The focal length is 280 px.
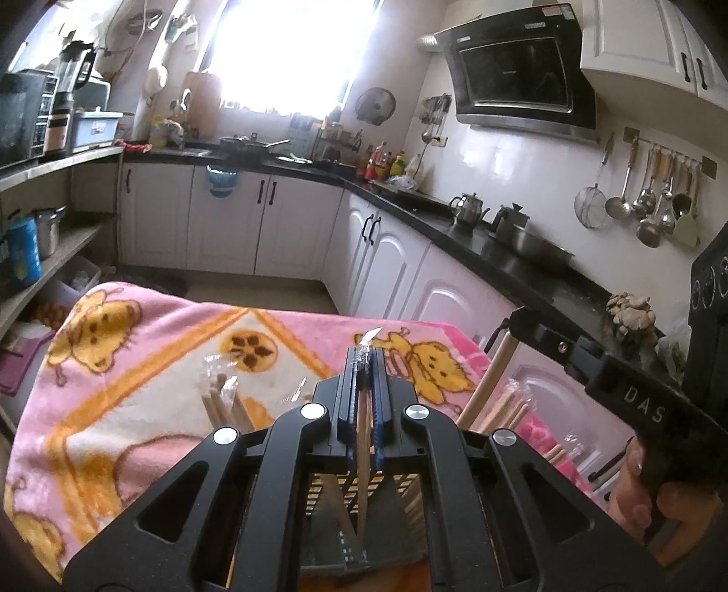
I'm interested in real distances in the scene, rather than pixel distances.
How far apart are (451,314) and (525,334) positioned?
2.038ft

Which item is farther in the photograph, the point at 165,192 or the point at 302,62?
the point at 302,62

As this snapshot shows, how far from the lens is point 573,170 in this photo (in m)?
0.82

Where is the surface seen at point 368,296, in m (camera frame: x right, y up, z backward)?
(0.021, -0.023, -1.179)

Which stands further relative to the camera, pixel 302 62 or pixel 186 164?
pixel 302 62

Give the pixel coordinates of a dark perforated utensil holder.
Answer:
(391, 531)

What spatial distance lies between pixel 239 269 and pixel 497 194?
1.44 m

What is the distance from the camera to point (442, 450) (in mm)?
61

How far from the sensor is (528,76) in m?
0.78

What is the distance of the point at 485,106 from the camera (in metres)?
1.13

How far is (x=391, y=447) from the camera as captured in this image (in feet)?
0.22

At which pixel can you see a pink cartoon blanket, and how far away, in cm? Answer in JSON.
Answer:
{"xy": [137, 364], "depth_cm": 27.7}

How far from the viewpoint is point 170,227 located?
120.6cm

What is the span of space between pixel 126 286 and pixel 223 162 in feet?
3.38

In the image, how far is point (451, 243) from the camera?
72.2 cm

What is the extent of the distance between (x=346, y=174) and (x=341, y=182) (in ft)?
0.96

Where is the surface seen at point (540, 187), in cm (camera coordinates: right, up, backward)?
(76.7, 44.8, -98.2)

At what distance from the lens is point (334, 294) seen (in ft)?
5.05
